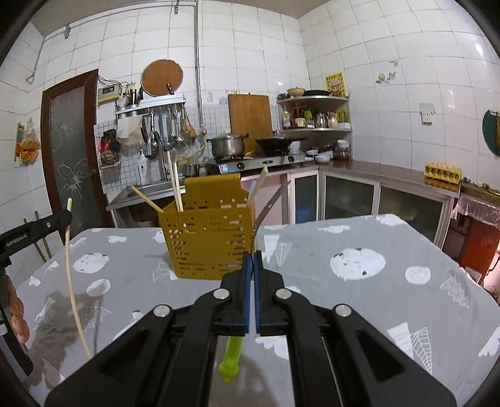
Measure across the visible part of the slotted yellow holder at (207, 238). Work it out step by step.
True size ≈ 18.3 cm
Edge pixels: (203, 176), (212, 279)
Apparent size = √((212 - 203)² + (279 - 176)²) = 103 px
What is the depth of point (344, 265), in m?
0.31
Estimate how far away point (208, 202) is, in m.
0.35
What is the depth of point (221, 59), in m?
1.44
